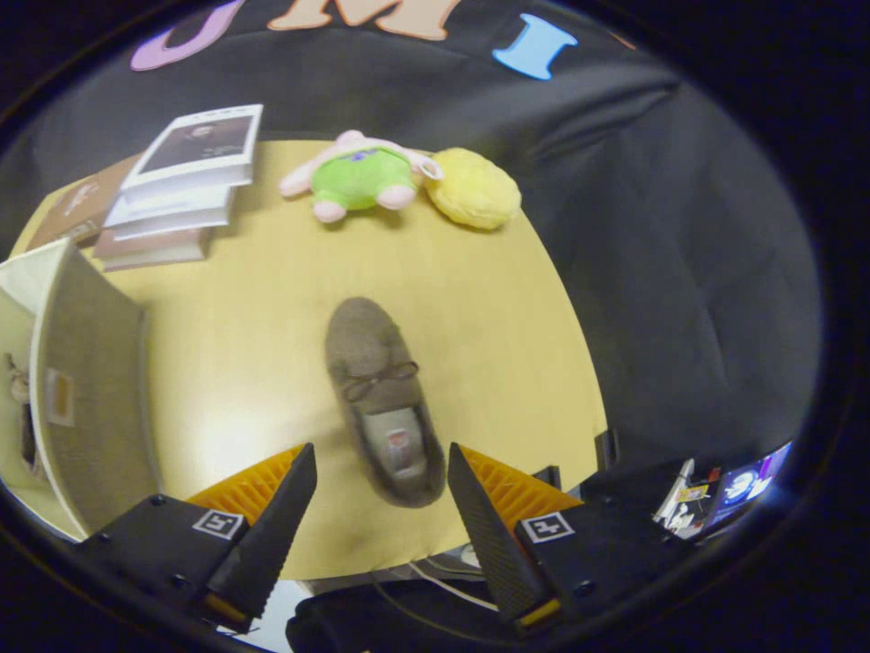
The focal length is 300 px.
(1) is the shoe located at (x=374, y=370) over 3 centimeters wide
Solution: yep
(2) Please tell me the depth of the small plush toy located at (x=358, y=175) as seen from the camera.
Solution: 12.4 inches
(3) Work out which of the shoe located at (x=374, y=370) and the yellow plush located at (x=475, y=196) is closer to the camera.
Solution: the shoe
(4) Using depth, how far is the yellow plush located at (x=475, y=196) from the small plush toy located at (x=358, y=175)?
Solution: 7.1 inches
